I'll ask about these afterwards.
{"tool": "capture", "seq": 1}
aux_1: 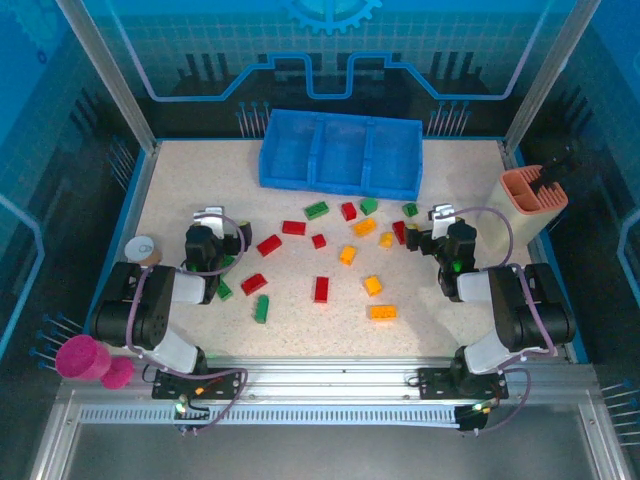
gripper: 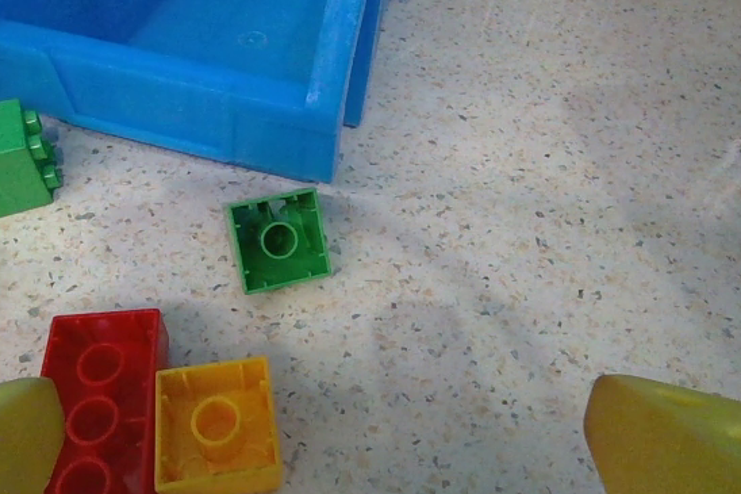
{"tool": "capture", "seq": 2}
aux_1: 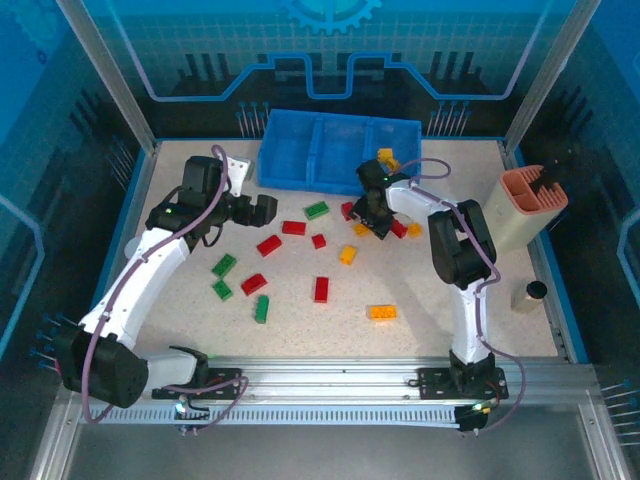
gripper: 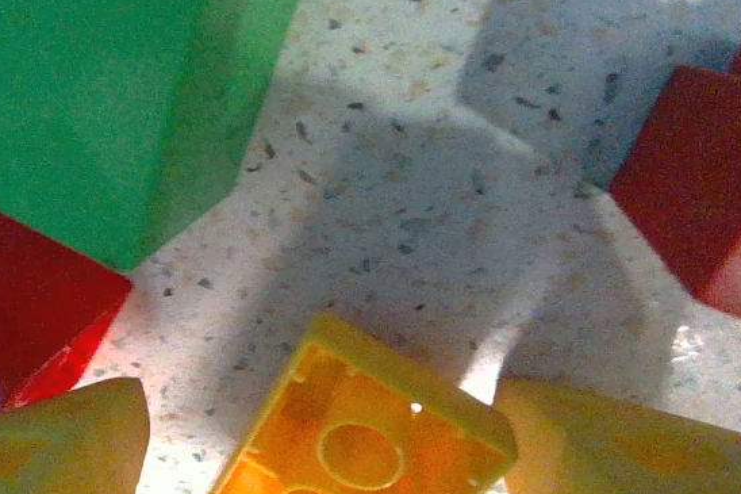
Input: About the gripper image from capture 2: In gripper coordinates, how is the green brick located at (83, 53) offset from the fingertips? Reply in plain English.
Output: 2.5 cm left, 6.3 cm up and 1.4 cm back to reach the green brick located at (83, 53).
